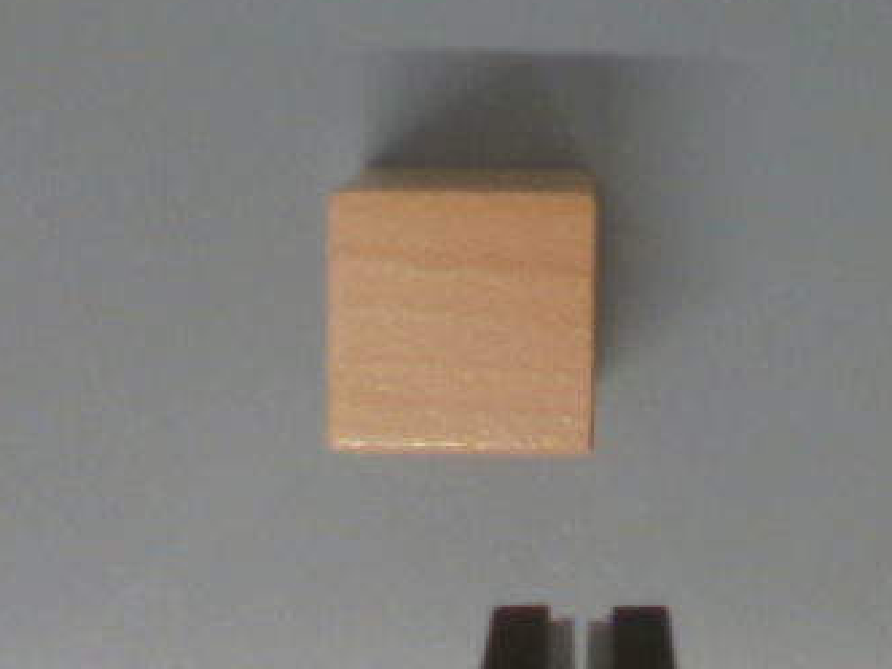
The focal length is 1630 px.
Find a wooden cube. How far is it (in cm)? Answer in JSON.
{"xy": [463, 270], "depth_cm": 26.8}
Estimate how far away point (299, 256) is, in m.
0.308
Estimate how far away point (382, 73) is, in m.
0.306
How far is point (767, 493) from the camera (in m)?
0.311
